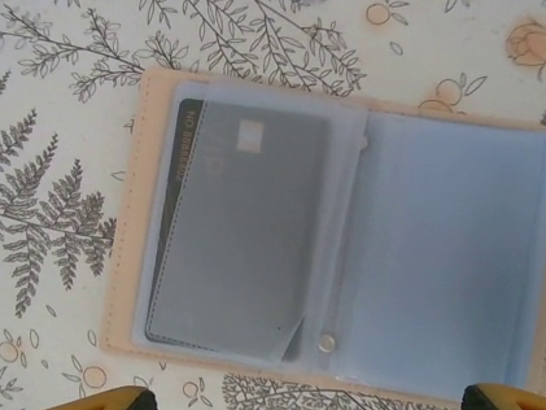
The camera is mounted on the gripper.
[request] Please tell me the depth of the card holder at pixel [339, 260] as seen from the camera.
1) 27 centimeters
2) 18 centimeters
[reply] 2
[request] what is distance of the surface at [142, 270] to the camera
1) 31 centimeters
2) 18 centimeters
3) 11 centimeters
[reply] 2
[request] How far away does the dark credit card at pixel [234, 232] sit from the point where this was shot?
1) 28 centimeters
2) 18 centimeters
[reply] 2
[request] Quick one: depth of the surface at [544, 275]?
1) 12 centimeters
2) 26 centimeters
3) 39 centimeters
4) 17 centimeters
[reply] 4
[request] i need the depth for the surface at [130, 321]
1) 18 centimeters
2) 27 centimeters
3) 60 centimeters
4) 40 centimeters
[reply] 1
